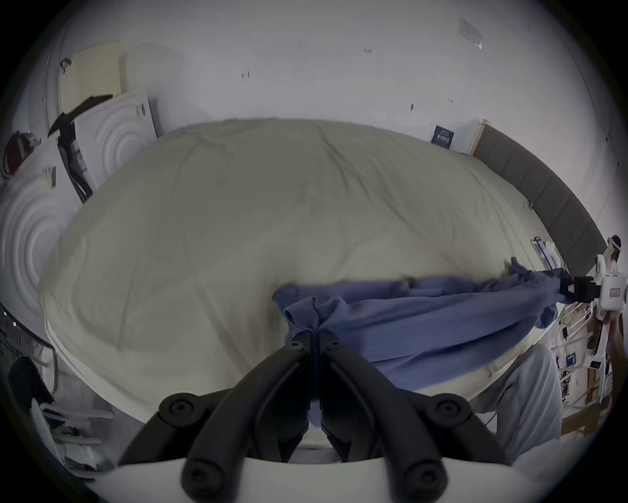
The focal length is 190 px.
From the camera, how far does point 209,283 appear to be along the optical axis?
7.92 inches

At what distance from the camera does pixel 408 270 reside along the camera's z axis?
0.784 ft

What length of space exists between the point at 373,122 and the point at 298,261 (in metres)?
1.103

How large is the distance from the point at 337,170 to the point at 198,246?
0.325m

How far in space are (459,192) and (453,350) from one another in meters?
0.497

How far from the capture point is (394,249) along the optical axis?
261 mm

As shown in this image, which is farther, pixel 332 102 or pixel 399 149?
pixel 332 102

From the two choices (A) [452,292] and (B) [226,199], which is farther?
(B) [226,199]

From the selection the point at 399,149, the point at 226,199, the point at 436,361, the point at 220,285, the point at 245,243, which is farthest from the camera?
the point at 399,149

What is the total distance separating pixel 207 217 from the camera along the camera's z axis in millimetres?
268

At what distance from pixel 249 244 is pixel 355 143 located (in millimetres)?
526

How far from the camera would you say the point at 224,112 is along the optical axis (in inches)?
31.64

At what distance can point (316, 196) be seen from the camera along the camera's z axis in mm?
323

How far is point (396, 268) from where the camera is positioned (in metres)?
0.239

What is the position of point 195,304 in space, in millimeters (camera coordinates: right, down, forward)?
(-137, 60, 182)

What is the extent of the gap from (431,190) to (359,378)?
0.496 m

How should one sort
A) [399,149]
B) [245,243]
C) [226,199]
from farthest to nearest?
[399,149] > [226,199] > [245,243]

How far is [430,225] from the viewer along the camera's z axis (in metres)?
0.310

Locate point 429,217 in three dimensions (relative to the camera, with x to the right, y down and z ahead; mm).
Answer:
(231, -69, 324)

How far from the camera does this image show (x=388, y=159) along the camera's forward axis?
19.16 inches

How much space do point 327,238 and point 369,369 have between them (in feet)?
0.683

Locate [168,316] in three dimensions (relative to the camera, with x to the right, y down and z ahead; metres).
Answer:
(-0.170, 0.076, 0.166)

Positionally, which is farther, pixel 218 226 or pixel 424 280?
pixel 218 226
